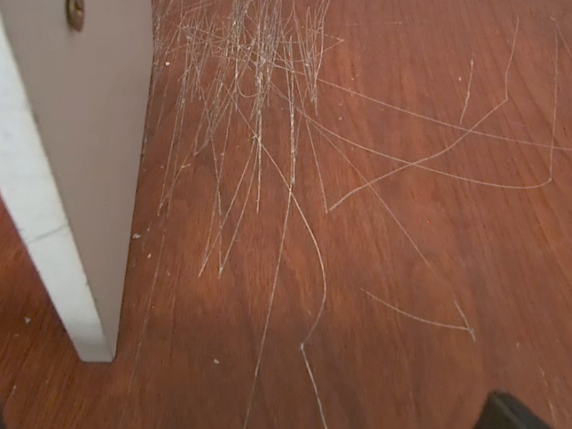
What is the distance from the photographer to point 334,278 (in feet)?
0.627

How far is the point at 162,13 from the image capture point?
0.833 feet

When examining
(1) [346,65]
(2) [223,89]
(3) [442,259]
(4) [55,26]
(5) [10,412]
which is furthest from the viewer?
(1) [346,65]

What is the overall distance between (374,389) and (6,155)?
14.0 cm

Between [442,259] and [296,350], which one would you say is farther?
[442,259]

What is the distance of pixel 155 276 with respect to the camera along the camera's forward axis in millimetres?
179

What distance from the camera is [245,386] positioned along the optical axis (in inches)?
6.52

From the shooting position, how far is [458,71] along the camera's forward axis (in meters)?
0.271

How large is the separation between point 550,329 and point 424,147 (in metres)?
0.087

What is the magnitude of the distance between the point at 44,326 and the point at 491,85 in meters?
0.245

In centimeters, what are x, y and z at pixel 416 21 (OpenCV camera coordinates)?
(7.9, -11.1, 28.9)

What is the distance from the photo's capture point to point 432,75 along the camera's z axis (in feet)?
0.871

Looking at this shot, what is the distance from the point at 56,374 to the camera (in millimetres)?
156

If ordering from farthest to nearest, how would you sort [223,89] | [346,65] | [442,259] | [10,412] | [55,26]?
[346,65], [223,89], [442,259], [10,412], [55,26]

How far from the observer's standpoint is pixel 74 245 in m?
0.096

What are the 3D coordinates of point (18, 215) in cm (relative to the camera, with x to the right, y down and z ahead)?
(-4.9, 0.0, 8.5)

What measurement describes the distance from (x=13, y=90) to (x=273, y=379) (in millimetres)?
129

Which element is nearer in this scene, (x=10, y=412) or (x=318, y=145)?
(x=10, y=412)

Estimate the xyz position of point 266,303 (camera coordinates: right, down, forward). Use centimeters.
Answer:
(-0.8, 2.9, 18.1)

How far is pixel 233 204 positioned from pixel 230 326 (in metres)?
0.048

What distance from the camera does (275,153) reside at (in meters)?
0.217

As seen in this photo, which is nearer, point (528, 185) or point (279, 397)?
point (279, 397)
